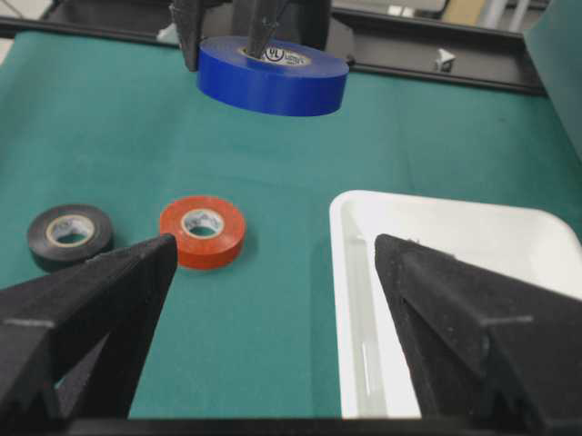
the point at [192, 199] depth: 52.1 centimeters
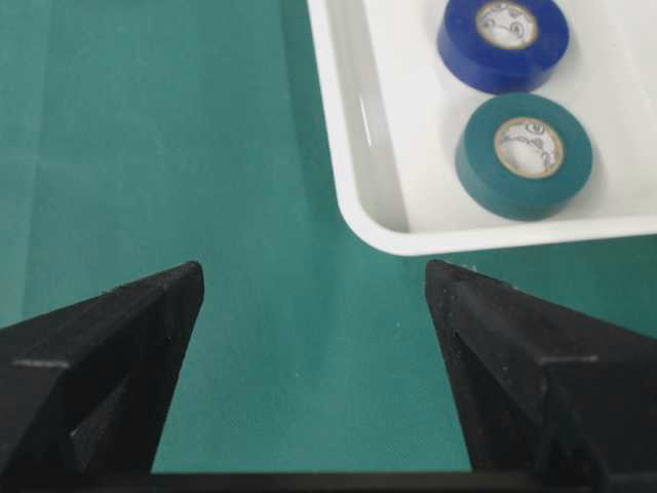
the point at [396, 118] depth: 37.7 centimeters
